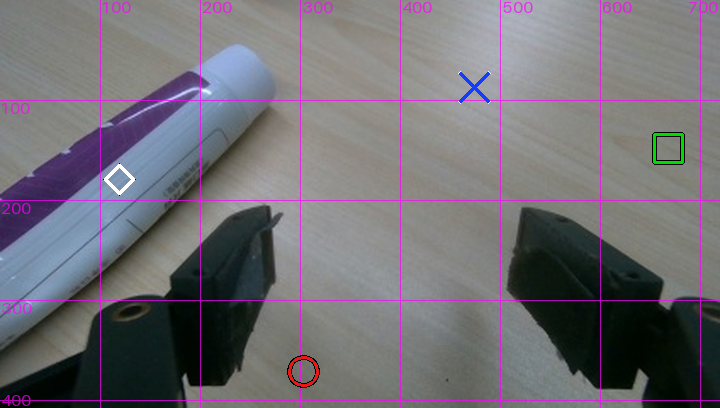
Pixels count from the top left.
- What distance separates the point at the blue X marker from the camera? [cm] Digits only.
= 17.7
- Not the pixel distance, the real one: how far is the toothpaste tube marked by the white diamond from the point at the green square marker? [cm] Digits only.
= 22.0
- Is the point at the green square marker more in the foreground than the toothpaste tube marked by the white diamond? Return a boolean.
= False
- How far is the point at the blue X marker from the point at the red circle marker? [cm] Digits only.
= 14.5
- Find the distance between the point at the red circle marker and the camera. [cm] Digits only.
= 11.7
